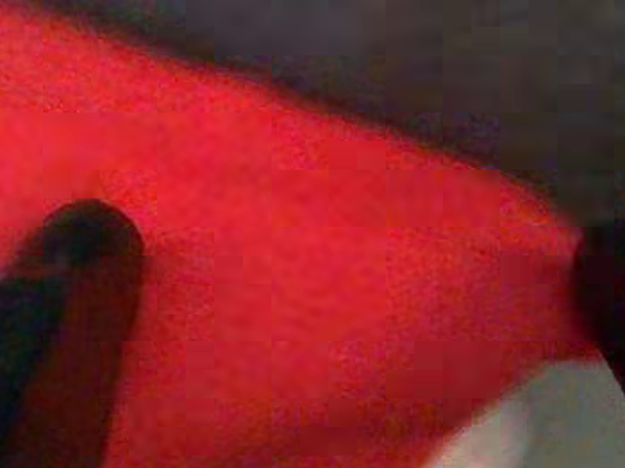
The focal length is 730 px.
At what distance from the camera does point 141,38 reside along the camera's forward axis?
12.6 centimetres

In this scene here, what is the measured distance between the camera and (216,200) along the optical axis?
104mm

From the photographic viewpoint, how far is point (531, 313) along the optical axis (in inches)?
3.99

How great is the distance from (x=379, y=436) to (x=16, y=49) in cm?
8.3

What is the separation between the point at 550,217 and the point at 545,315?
0.047 feet

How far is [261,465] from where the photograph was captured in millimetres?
104

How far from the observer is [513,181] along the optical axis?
0.358ft

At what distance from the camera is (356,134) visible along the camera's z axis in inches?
4.19

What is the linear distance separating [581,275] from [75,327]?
2.51 inches

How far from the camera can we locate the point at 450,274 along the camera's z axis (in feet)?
0.333

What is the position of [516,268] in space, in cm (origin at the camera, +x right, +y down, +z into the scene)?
(2.8, 0.5, 10.1)

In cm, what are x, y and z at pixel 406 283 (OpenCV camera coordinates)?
(1.3, 0.7, 10.2)

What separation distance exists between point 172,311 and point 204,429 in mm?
17

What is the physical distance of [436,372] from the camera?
0.103 m

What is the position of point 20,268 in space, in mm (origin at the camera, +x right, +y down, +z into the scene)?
(-32, 4, 77)

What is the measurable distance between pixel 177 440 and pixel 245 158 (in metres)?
0.041

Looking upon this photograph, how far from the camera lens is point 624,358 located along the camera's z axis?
0.304ft

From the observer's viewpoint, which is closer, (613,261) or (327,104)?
(613,261)

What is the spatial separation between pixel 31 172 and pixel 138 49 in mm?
32
